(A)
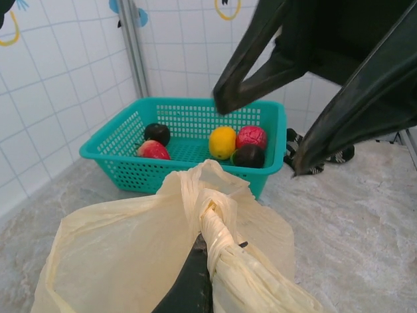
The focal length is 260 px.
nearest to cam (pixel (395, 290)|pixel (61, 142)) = pixel (395, 290)
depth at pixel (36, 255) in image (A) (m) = 0.41
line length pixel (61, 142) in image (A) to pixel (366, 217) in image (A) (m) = 0.65
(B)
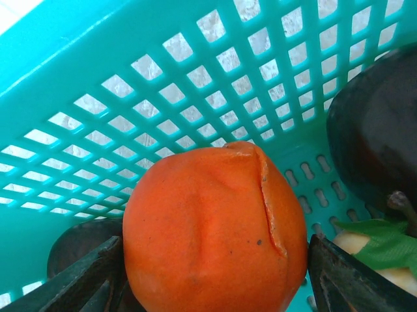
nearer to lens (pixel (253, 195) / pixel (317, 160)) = pixel (253, 195)
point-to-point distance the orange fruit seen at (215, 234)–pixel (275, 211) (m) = 0.02
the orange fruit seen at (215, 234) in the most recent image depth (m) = 0.08
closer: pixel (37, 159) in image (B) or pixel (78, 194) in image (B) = pixel (37, 159) in image (B)
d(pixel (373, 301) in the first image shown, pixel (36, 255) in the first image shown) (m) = 0.49
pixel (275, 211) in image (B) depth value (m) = 0.08
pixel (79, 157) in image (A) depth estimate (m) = 0.67
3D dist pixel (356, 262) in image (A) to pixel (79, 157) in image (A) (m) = 0.64
